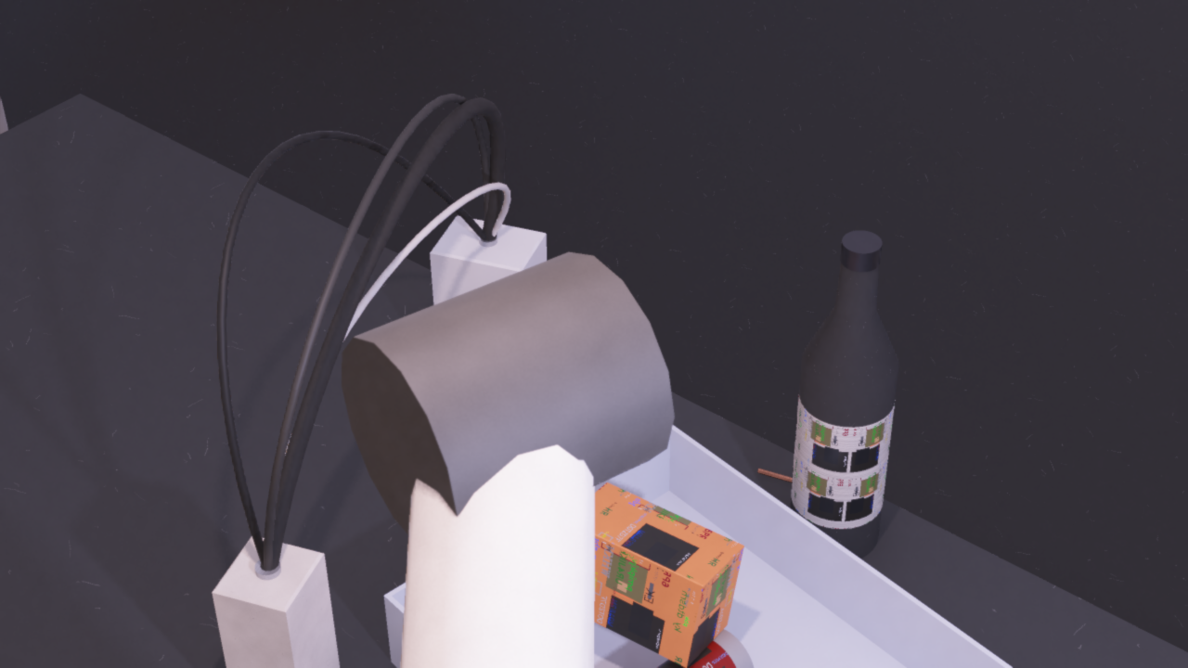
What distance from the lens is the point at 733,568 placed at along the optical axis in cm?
139.3

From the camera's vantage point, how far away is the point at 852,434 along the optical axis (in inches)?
57.77

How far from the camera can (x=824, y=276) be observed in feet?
10.141

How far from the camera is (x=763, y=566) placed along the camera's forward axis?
155.0 centimetres

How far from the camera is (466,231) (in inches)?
66.60

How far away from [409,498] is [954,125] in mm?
2842

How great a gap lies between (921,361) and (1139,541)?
470mm

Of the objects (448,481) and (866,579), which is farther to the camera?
(866,579)

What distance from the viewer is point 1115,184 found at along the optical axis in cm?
330.0

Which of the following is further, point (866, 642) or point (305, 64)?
point (305, 64)

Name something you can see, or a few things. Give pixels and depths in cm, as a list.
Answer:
- bottle [846, 407]: 145.1 cm

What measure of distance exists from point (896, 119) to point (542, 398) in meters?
2.848

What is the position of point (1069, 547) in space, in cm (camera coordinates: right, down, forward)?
(65.9, 29.6, 259.1)

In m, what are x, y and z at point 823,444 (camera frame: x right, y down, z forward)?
(0.182, 0.088, 1.482)

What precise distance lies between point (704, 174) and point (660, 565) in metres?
2.030

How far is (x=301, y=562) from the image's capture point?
1373mm

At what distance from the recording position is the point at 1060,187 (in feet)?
10.800

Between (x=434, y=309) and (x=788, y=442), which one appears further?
(x=788, y=442)
